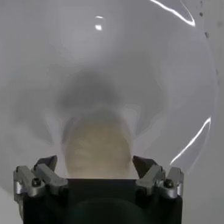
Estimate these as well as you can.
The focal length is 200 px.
What's the spatial distance between pixel (117, 215) and pixel (221, 76)?
a. 21.7 in b. 43.6 in c. 10.8 in
Answer: c
Give me the depth of pixel (204, 185).
a. 20.6 in b. 12.2 in
Answer: b
camera to pixel (117, 215) distance pls
a. 5.0 in b. 2.6 in
Answer: a
When you look at this picture and think about how far things are from the camera, which would you say is nearer, pixel (22, 95) or pixel (212, 104)?
a. pixel (22, 95) b. pixel (212, 104)
Answer: a
What's the z-distance of pixel (33, 198) from the camera?
a. 5.3 in b. 20.1 in c. 10.3 in d. 2.7 in
Answer: a
